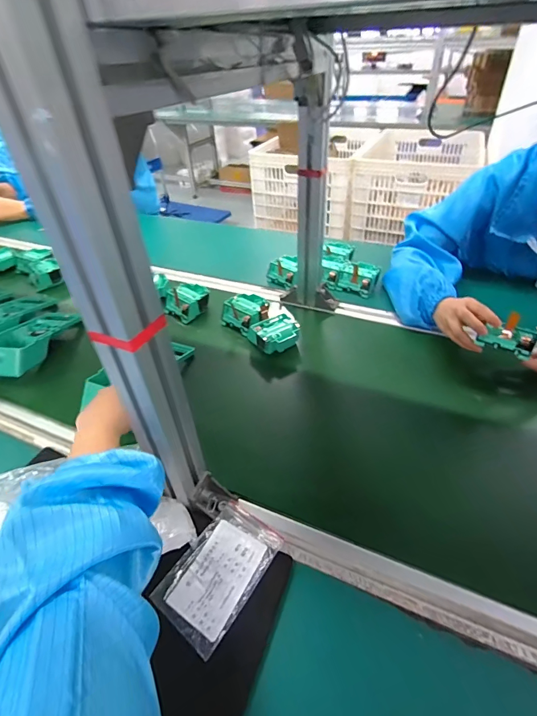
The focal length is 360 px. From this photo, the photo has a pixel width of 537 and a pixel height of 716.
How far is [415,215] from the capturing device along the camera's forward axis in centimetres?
77.0

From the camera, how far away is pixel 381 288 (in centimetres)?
77.3

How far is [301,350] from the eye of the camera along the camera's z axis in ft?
2.131

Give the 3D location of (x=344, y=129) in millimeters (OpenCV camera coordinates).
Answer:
(408, -1233, 1851)

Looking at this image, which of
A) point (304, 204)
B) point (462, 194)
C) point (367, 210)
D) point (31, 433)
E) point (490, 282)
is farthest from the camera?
point (367, 210)

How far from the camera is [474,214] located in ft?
2.281

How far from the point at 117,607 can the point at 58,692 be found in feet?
0.177

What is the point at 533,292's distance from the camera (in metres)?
0.726

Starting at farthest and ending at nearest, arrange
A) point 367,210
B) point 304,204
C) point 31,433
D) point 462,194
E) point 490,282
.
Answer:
1. point 367,210
2. point 490,282
3. point 462,194
4. point 304,204
5. point 31,433

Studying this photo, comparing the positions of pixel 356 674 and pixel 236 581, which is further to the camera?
pixel 236 581

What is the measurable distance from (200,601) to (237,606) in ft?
0.119

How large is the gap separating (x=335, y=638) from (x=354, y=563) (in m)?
0.068

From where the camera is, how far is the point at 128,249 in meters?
0.235

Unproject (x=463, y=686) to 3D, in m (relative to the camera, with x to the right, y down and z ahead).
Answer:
(0.164, 0.273, 0.321)

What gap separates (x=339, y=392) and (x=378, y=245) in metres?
1.034

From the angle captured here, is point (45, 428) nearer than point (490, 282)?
Yes

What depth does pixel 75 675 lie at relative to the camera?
0.598ft

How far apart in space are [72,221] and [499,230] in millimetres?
754

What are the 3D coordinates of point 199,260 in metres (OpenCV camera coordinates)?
(-0.275, -0.393, 1.422)

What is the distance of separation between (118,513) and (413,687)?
28.6 cm

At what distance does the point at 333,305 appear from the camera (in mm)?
721

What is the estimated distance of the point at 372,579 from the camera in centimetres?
38.0

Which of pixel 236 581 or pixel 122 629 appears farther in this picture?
pixel 236 581
